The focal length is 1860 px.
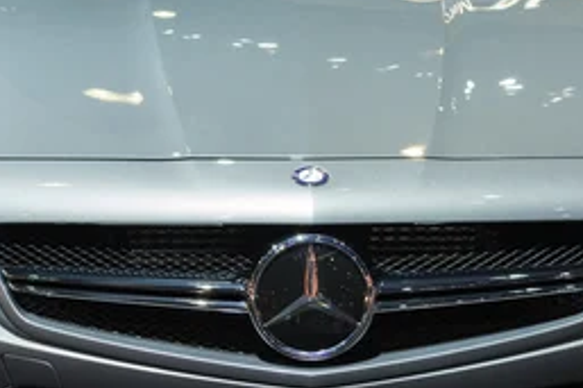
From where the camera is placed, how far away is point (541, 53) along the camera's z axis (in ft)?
9.62

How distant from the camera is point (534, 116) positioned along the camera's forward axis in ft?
8.96

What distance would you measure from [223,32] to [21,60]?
33 centimetres

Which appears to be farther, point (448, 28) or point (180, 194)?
point (448, 28)

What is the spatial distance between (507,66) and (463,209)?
0.43m

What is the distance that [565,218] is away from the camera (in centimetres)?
255

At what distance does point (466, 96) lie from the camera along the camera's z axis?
2790 millimetres

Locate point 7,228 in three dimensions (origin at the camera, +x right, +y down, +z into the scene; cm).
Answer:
(-39, 5, 256)

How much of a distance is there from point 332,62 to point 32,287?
0.63 meters

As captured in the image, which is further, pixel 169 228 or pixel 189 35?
pixel 189 35

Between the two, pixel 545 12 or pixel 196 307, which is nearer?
pixel 196 307

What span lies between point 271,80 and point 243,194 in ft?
1.10

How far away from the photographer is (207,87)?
280 centimetres

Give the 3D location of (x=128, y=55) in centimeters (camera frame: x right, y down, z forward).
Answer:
(-26, -22, 293)

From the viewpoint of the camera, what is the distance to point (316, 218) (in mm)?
2510

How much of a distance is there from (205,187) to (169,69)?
0.38m

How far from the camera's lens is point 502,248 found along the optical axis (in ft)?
8.43

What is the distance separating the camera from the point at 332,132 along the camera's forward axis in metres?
2.67

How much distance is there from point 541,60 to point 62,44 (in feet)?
2.50

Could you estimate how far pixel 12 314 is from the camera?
254cm

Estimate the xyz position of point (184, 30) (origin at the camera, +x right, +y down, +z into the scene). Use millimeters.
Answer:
(-173, -265, 3024)
